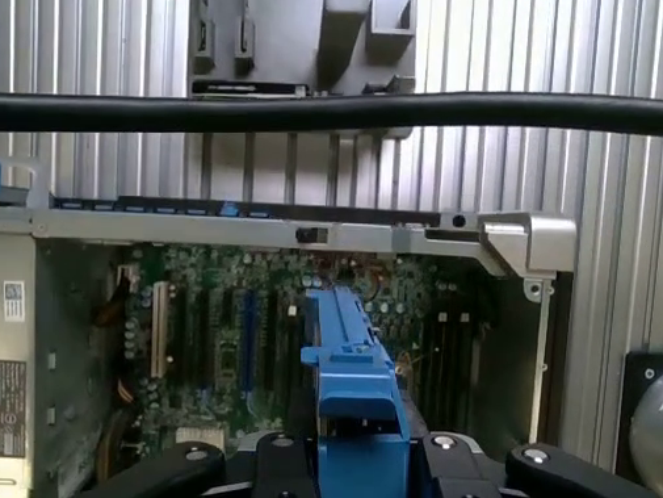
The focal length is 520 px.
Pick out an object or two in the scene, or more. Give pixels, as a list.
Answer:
- black cable [311, 113]

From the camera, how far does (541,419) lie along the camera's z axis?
1.116 feet

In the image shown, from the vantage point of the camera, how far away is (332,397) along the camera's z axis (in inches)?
4.45

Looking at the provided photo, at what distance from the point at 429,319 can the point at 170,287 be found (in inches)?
9.50

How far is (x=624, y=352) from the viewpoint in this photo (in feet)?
1.696

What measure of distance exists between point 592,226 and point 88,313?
465 millimetres

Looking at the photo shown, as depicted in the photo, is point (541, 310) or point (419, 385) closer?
point (541, 310)

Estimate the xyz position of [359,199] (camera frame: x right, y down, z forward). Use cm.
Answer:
(2.6, -4.7, 49.3)

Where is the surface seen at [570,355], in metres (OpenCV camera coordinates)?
(0.235, 0.105, 0.514)

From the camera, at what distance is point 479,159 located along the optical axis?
50.0 centimetres

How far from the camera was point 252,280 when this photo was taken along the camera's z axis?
474 mm

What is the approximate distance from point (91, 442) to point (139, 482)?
38.6 centimetres

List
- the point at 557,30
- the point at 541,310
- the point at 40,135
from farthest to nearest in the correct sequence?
the point at 557,30
the point at 40,135
the point at 541,310

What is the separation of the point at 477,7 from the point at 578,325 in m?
0.319

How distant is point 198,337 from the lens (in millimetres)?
470

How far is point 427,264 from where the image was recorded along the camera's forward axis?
1.592 feet

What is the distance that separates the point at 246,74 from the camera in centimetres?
46.7

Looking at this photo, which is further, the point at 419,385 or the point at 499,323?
the point at 419,385
